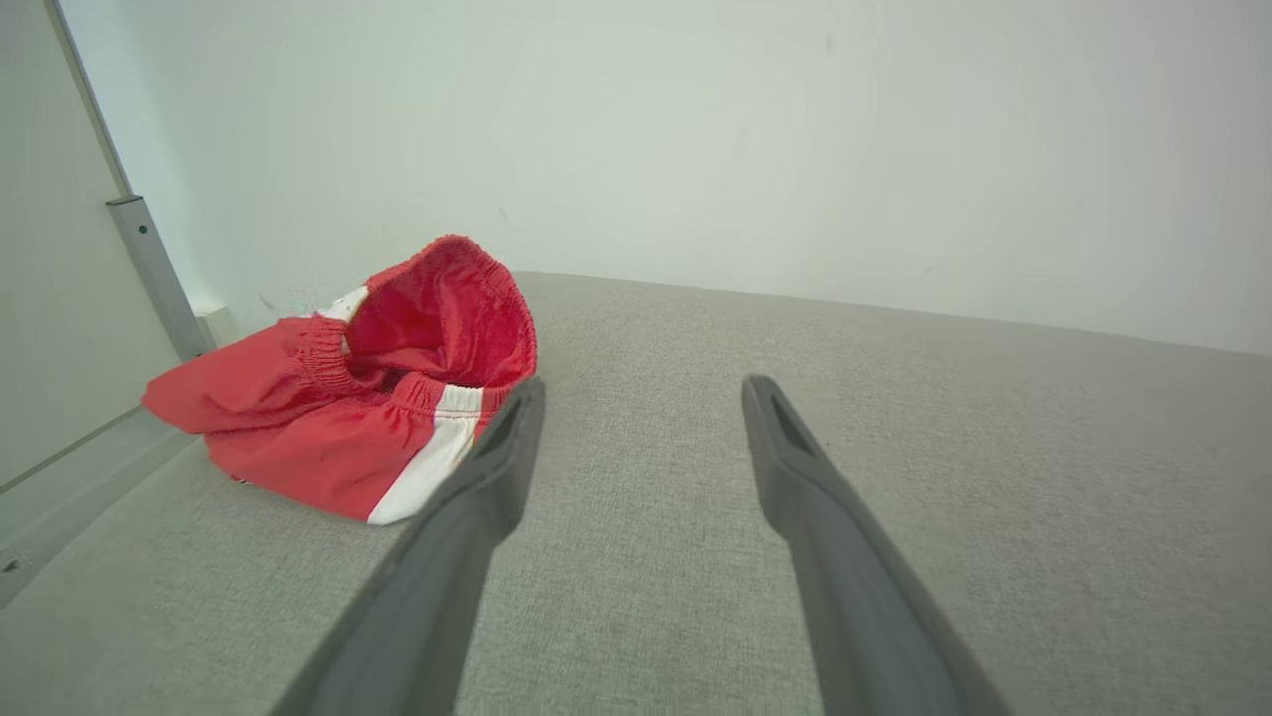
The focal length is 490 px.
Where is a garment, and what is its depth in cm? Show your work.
Position in the image: (342, 406)
Opposite edges: (229, 473), (532, 324)
Apparent span = √((532 - 229)² + (473 - 324)²) = 338 px
Real span ≈ 17.6 cm
Distance = focal length × real span / apparent span = 490 × 17.6 / 338 = 25.5 cm
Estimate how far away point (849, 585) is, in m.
0.07
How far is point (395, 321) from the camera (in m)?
0.28
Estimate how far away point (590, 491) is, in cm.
25.8
